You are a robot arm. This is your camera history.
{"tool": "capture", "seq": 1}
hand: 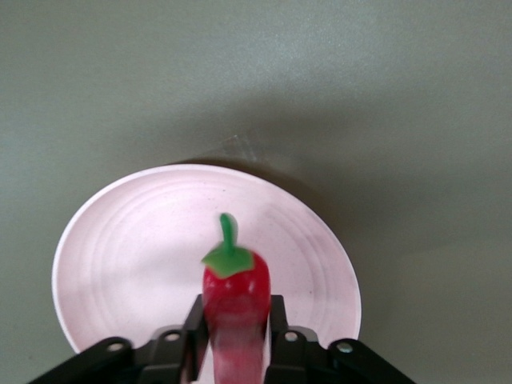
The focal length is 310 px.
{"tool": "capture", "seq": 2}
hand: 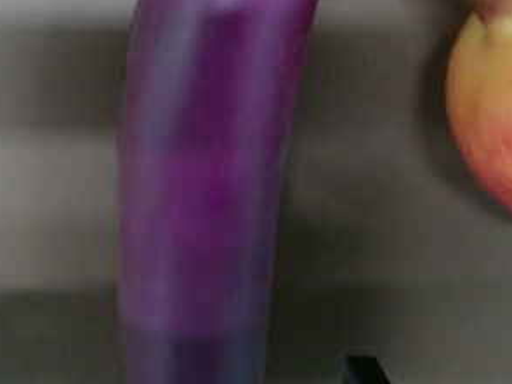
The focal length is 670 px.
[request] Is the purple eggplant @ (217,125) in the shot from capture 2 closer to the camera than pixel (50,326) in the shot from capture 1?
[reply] Yes
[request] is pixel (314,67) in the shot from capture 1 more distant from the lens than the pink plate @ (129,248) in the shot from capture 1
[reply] No
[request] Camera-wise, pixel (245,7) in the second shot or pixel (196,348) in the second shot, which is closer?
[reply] Pixel (245,7) in the second shot
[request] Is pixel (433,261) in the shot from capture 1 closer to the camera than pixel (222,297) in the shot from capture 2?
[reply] No
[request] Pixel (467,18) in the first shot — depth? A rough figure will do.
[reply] 157 mm
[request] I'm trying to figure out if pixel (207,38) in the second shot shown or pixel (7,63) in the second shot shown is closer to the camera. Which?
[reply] Pixel (207,38) in the second shot shown
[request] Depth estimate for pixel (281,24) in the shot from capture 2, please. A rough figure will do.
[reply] 139 mm
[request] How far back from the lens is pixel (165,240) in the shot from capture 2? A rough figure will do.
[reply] 153 mm
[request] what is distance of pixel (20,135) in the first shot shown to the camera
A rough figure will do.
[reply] 195 mm
